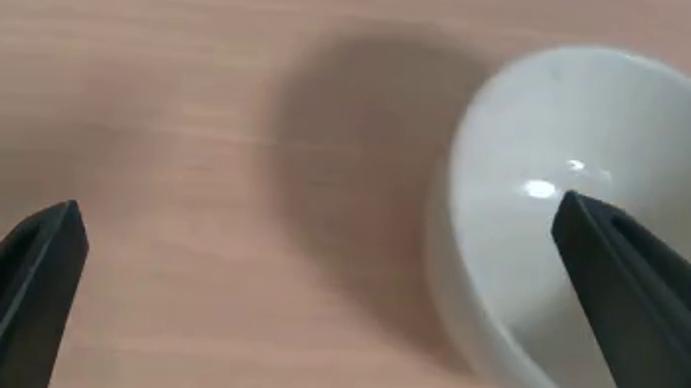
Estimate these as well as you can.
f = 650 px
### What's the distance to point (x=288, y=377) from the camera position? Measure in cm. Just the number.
20.4

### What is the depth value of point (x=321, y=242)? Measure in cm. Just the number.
23.0

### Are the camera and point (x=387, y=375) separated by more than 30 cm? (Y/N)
N.

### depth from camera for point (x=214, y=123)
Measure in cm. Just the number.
23.7

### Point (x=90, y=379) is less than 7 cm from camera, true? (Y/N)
N.

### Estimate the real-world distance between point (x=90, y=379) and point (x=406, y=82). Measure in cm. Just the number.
17.1

